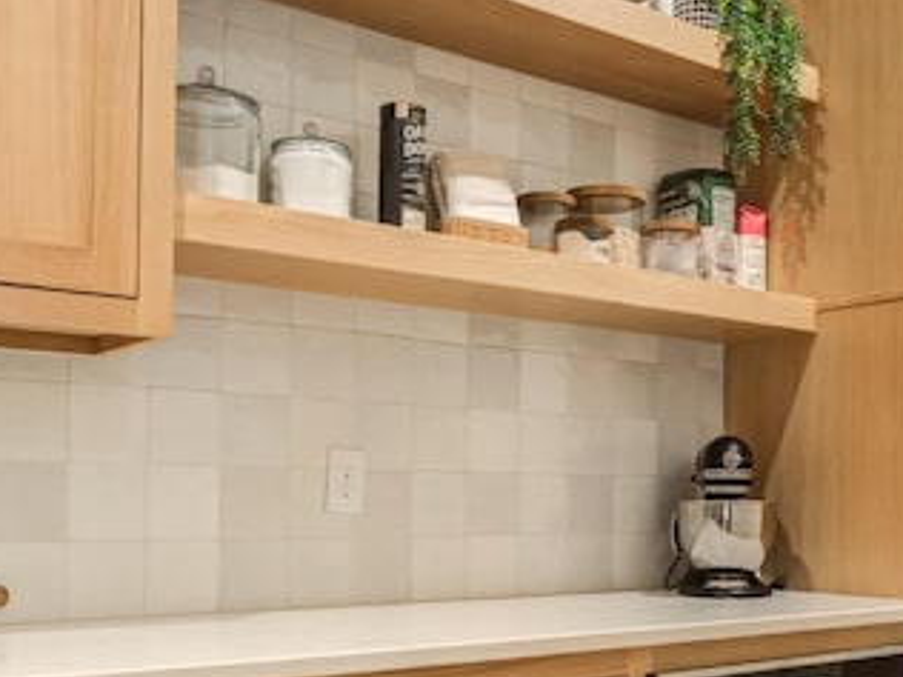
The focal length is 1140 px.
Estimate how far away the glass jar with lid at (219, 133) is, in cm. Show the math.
Endpoints: (209, 65), (209, 196)
Real size ≈ 21.4 cm
Apparent size = 196 - 65 = 131 px
Depth = focal length × real size / apparent size = 1140 × 21.4 / 131 = 186.2 cm
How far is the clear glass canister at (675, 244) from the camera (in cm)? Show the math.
Endpoints: (641, 248), (700, 247)
Real size ≈ 12.8 cm
Apparent size = √((700 - 641)² + (248 - 247)²) = 59 px
Depth = focal length × real size / apparent size = 1140 × 12.8 / 59 = 247.3 cm
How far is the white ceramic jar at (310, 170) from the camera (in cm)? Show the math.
Endpoints: (310, 122), (310, 213)
Real size ≈ 15.4 cm
Apparent size = 213 - 122 = 91 px
Depth = focal length × real size / apparent size = 1140 × 15.4 / 91 = 192.9 cm
